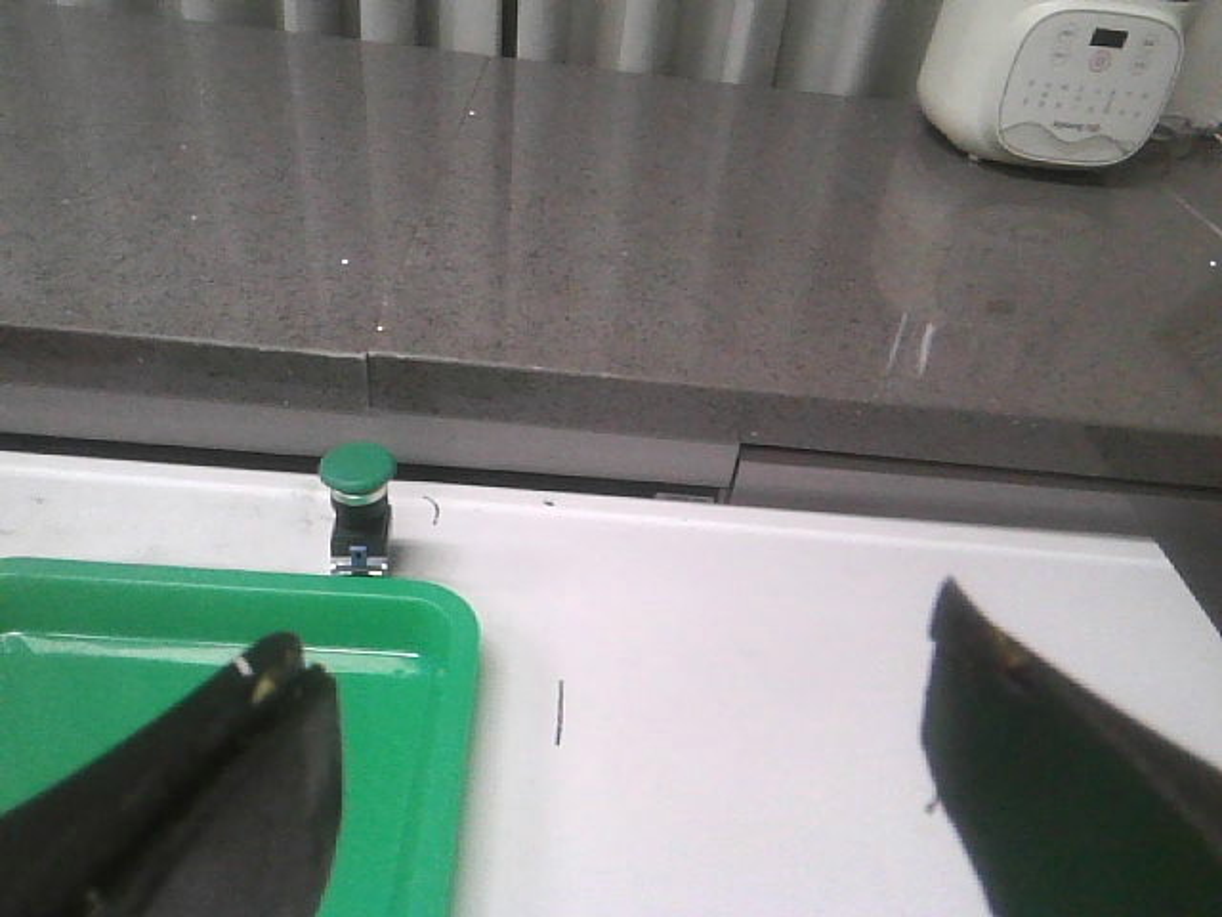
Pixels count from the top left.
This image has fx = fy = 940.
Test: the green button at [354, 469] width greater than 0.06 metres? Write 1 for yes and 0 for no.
0
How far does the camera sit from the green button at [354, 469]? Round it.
~48 centimetres.
